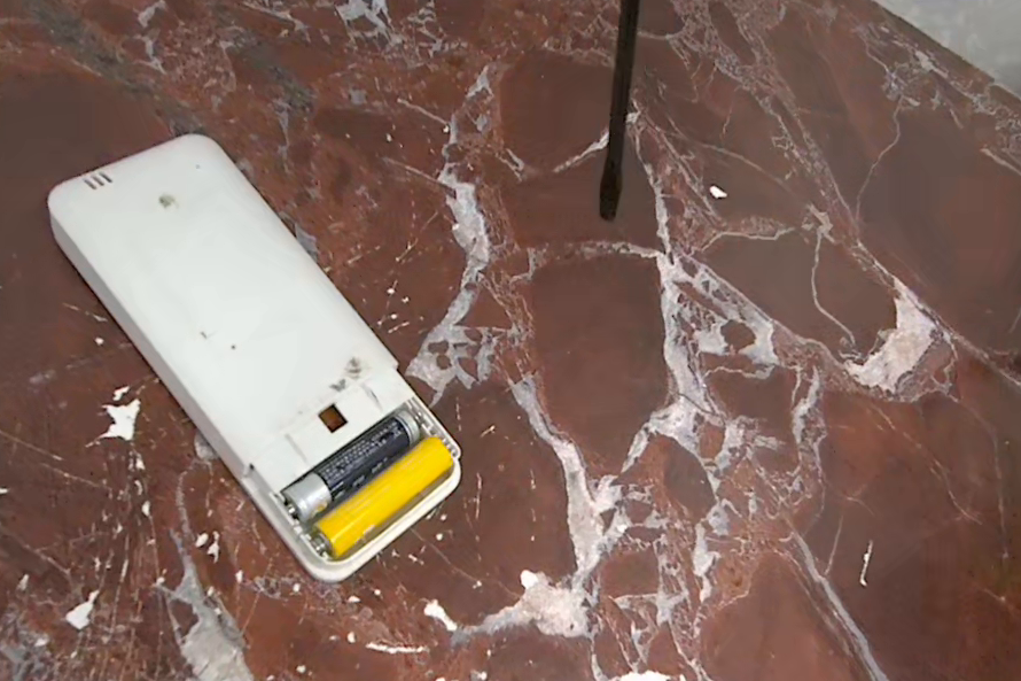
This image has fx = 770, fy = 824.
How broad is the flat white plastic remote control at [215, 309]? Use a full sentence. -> The physical width of the flat white plastic remote control at [215, 309] comes out to 5.4 centimeters.
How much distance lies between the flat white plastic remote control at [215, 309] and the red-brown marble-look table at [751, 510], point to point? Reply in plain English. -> Straight-line distance, the flat white plastic remote control at [215, 309] to the red-brown marble-look table at [751, 510]: 18.0 centimeters.
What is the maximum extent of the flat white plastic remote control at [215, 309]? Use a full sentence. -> At full length, the flat white plastic remote control at [215, 309] measures close to 13.0 centimeters.
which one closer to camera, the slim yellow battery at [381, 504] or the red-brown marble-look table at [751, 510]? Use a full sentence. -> Weighing the slim yellow battery at [381, 504] against the red-brown marble-look table at [751, 510] for camera distance, the nearer is the slim yellow battery.
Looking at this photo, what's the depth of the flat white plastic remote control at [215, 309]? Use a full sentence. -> The picture puts the flat white plastic remote control at [215, 309] at a depth of 21.2 centimeters.
